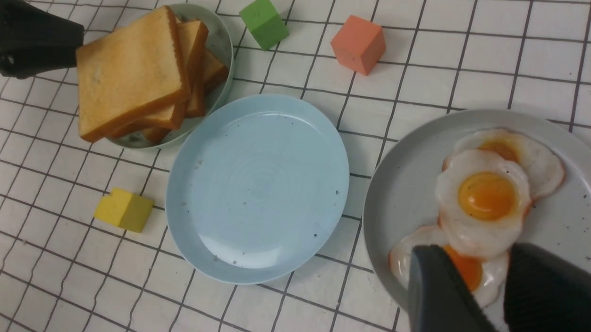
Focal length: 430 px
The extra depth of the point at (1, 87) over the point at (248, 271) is 24.0 cm.
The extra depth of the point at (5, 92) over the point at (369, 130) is 22.1 cm.
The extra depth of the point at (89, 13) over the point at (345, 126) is 20.8 cm.
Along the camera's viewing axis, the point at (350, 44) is 40.5 cm out.
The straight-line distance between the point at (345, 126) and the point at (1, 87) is 52.9 cm.
